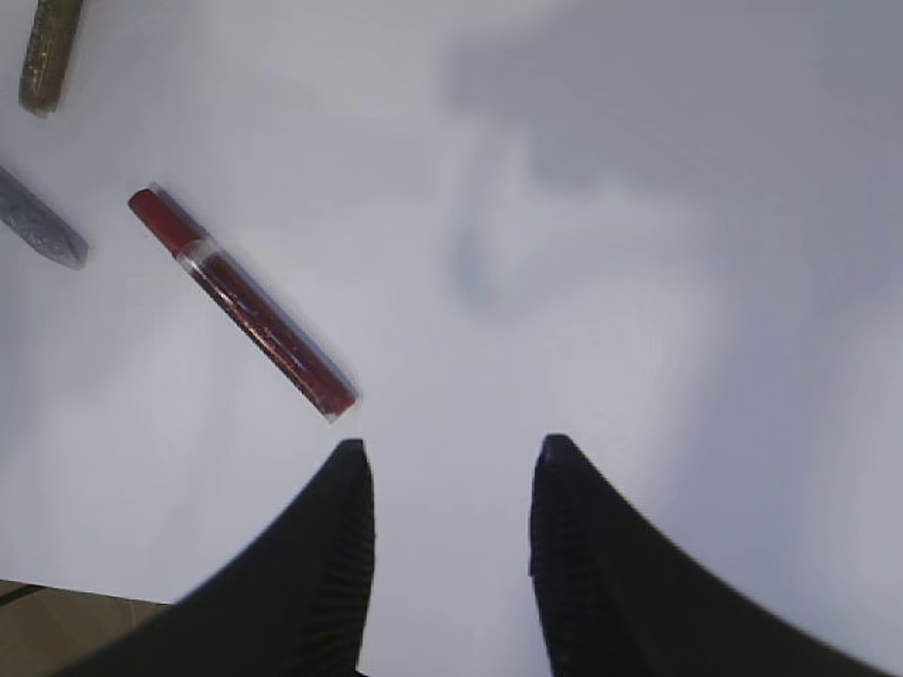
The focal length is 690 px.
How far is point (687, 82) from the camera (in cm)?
24.1
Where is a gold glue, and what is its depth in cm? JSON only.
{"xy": [50, 48], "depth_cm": 30.2}
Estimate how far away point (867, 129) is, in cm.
22.8
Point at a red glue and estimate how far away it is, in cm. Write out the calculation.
Pixel: (243, 302)
Endpoints: (139, 192), (347, 410)
Apparent span = sqrt((347 - 139)^2 + (410 - 192)^2) = 301 px
True span ≈ 13.0 cm
Distance = focal length * true span / apparent span = 690 * 13.0 / 301 = 29.8 cm
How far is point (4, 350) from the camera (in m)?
0.354
